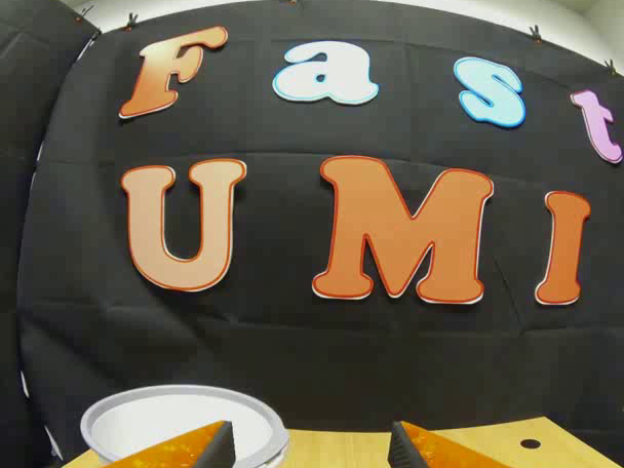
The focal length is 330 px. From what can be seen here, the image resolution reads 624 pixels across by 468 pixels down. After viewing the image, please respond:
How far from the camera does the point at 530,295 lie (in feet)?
1.912

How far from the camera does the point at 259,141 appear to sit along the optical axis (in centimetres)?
67.0

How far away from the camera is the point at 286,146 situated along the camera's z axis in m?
0.665

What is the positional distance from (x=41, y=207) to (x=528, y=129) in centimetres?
124.2

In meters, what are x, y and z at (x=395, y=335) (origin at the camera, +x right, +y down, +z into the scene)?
(0.170, 0.227, 0.614)

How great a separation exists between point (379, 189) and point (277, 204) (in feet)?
0.665

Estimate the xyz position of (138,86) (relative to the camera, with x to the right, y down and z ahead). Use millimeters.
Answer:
(-465, -477, 726)

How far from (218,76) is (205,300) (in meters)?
0.610

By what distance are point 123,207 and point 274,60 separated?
0.542 metres

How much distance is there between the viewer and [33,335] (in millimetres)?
599

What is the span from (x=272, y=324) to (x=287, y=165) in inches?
14.36

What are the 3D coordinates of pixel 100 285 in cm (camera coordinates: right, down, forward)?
(-48.5, 11.7, 62.9)

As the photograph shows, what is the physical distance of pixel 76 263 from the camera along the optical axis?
636 mm

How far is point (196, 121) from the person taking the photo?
0.688 metres

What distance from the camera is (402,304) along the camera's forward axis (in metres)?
0.616

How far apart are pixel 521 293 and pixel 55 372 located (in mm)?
1150

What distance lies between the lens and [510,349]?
0.576m

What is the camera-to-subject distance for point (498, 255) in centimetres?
60.2
